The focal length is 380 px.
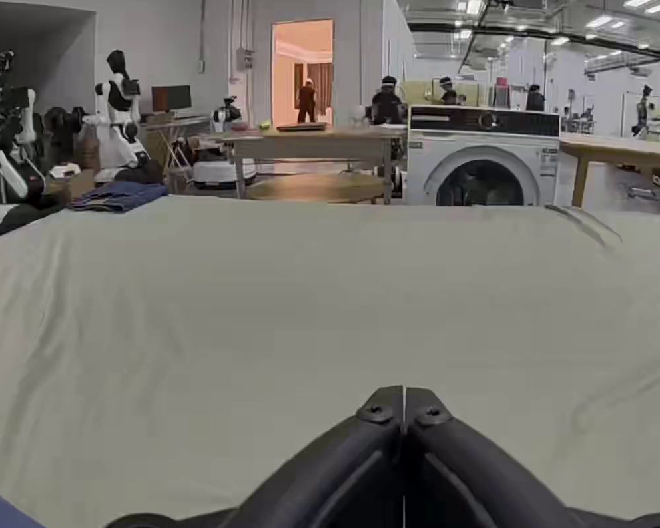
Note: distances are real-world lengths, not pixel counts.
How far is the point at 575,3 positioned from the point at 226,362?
8955 millimetres

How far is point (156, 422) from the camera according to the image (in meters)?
0.319

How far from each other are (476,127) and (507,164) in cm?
18.4

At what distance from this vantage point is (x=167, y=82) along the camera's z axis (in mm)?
5106

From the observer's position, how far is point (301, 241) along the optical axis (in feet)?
2.496

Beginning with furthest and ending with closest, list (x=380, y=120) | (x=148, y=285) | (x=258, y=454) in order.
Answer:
(x=380, y=120) > (x=148, y=285) > (x=258, y=454)

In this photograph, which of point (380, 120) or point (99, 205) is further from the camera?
point (380, 120)

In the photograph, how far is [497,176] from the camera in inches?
51.65

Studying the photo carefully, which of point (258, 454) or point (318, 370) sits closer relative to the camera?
point (258, 454)

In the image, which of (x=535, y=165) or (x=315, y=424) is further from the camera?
(x=535, y=165)

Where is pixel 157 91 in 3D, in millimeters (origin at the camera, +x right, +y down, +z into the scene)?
(-2518, -2302, 4664)

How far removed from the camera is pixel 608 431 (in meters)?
0.252

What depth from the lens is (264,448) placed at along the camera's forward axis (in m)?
0.295

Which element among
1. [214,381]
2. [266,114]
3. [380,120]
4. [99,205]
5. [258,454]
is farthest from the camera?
[266,114]

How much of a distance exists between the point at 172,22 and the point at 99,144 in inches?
91.75

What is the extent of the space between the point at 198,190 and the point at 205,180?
19.7 cm

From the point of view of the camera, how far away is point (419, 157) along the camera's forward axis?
1.334m

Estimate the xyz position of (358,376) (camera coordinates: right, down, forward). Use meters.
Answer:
(0.026, 0.115, 0.376)

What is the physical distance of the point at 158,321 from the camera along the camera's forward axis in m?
0.485

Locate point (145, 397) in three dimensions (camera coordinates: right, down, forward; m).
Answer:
(-0.191, 0.136, 0.349)

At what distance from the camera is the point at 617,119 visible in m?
5.324

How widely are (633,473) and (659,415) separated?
3.30 inches

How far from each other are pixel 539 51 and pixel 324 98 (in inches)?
174.30
